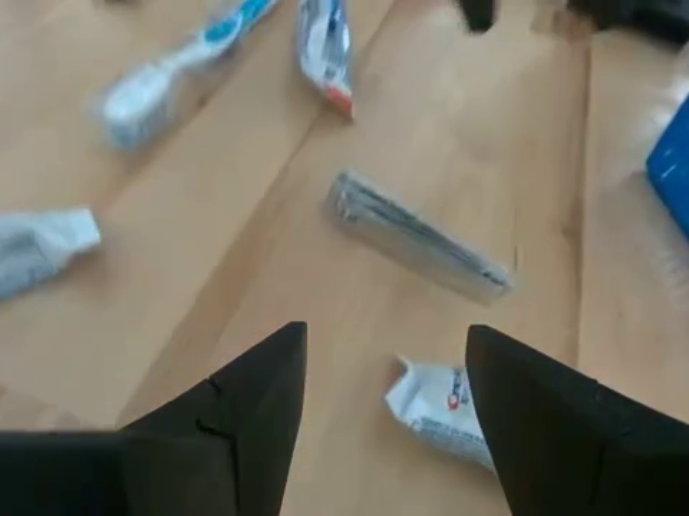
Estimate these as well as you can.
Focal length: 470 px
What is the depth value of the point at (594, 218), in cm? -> 22.9
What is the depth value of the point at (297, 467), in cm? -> 14.1
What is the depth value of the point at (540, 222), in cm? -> 21.8
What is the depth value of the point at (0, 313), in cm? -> 14.5
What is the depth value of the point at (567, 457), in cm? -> 6.6
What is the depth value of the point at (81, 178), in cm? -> 17.7
